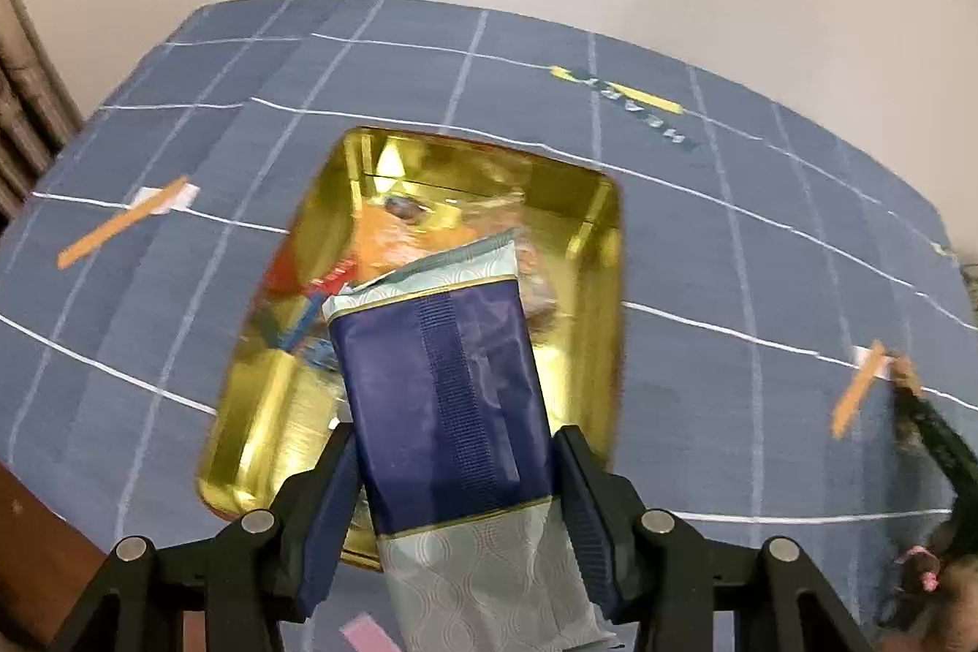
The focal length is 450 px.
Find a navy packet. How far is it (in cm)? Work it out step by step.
Pixel: (447, 402)
Endpoints: (364, 489), (552, 441)
Size in pixels = sqrt((552 - 364)**2 + (489 - 441)**2) = 194 px
Real size ~ 4.6 cm
Depth = focal length * real size / size in pixels = 450 * 4.6 / 194 = 10.7 cm
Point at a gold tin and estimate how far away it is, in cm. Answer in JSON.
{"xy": [601, 292], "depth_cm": 25.1}
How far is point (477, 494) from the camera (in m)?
0.099
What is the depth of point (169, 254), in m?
0.261
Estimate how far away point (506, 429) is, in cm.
10.3
